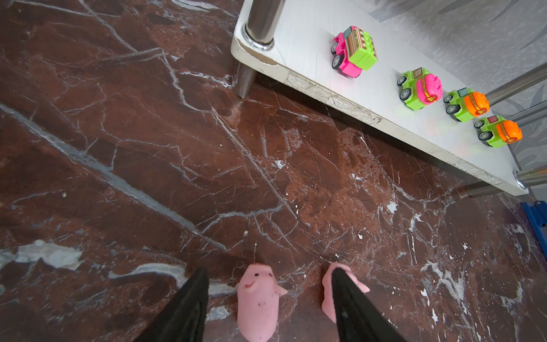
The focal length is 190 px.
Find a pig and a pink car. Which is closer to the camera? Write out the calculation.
Pig: at (259, 290), depth ≈ 13.8 cm
Pink car: at (352, 49), depth ≈ 18.3 cm
Comparison: 13.8 < 18.3
Answer: pig
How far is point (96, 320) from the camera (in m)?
0.12
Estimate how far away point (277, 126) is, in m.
0.23
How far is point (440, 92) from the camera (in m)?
0.22
